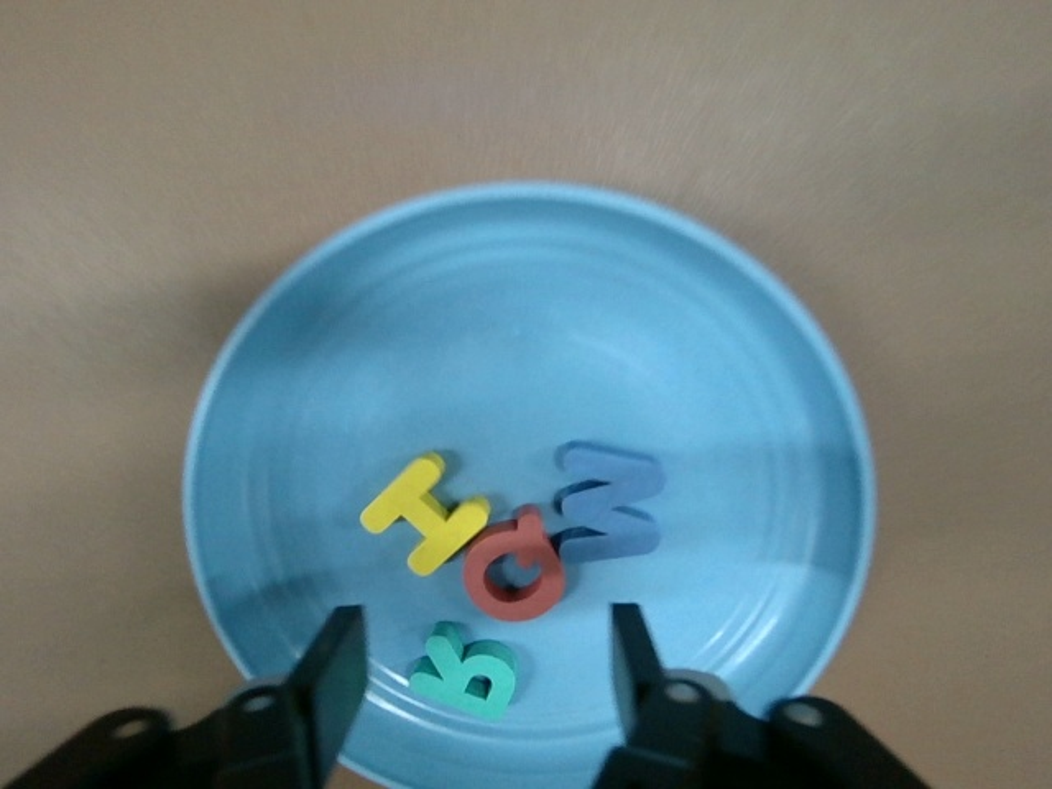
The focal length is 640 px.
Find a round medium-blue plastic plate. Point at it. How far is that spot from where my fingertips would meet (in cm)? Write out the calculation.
Where the fingertips would meet: pixel (487, 628), depth ≈ 16.4 cm
Round medium-blue plastic plate: pixel (487, 327), depth ≈ 18.6 cm
Ahead = object depth - fingertip depth = 18.6 - 16.4 = 2.2 cm
Right of the fingertips ≈ -0.1 cm
Down from the fingertips ≈ -8.0 cm
Distance = √(ahead² + right² + down²) = √(2.2² + (-0.1)² + (-8.0)²) = 8.3 cm
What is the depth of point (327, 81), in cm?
17.6
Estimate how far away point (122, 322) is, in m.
0.194
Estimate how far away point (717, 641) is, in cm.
20.6
